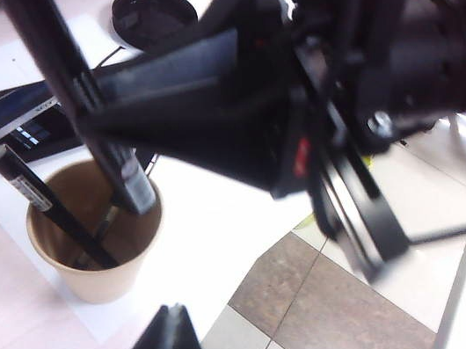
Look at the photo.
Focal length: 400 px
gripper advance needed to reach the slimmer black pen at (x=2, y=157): 0.108m
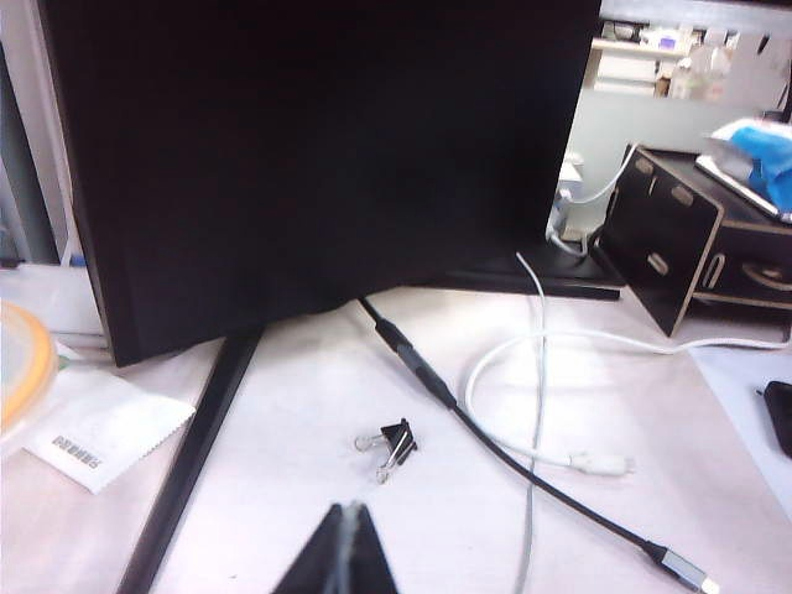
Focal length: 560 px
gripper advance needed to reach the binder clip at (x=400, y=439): 0.181m
